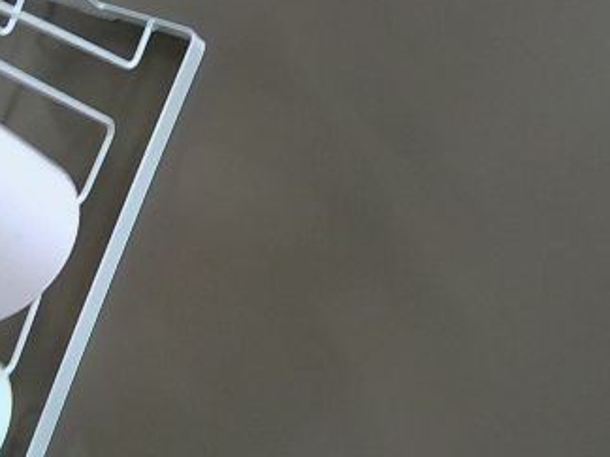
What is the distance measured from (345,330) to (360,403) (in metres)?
0.031

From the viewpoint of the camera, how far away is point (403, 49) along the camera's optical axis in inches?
15.71

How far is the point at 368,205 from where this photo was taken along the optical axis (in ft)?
1.277

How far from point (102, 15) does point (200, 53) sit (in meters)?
0.059

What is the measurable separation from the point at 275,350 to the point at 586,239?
14.1 cm

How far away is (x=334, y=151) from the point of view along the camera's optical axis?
0.399 m

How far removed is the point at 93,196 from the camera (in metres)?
0.430

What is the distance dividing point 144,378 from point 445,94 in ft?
0.613

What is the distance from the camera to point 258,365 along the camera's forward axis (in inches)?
15.35

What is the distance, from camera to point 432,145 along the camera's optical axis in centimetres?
38.7

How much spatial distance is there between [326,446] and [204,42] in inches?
7.92

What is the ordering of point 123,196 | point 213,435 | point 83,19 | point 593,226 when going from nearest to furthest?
point 593,226 < point 213,435 < point 123,196 < point 83,19

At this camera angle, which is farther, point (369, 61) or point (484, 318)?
point (369, 61)

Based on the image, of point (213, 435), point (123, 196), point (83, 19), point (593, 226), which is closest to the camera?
point (593, 226)

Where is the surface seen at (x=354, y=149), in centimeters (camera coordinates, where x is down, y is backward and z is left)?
(-3.6, -39.6, -2.3)

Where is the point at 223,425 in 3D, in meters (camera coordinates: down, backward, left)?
(0.085, -0.389, 0.035)

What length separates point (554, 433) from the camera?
0.350 meters

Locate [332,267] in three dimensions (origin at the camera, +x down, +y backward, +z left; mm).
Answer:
(17, -389, -12)

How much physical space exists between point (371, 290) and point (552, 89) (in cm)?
11.8

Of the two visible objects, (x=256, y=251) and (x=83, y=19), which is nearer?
(x=256, y=251)

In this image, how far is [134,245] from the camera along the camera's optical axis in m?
0.418

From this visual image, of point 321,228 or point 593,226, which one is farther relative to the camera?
point 321,228

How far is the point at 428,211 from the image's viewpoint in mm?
381
